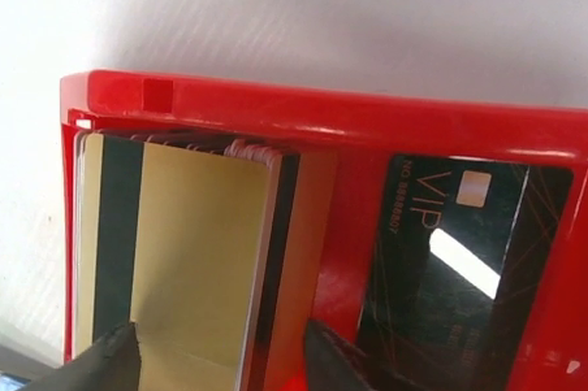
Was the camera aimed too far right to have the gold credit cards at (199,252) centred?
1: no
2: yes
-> 2
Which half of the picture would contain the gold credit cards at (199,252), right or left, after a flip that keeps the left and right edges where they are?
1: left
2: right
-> 1
